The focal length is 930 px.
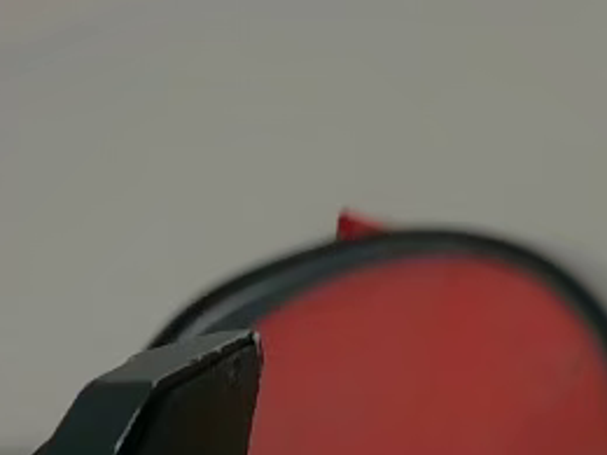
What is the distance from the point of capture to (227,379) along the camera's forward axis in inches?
3.72

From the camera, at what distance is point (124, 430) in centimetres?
7.4

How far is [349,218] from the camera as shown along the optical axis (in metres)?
0.30

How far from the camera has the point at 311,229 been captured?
312mm

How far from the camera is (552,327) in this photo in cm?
22.5

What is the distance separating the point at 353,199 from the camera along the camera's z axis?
0.31 m

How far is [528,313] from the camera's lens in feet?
0.76

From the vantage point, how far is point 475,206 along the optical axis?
28.4 centimetres

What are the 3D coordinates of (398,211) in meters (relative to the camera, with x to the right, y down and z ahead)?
(0.031, -0.005, 0.299)

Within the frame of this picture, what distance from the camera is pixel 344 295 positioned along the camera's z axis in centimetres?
27.1
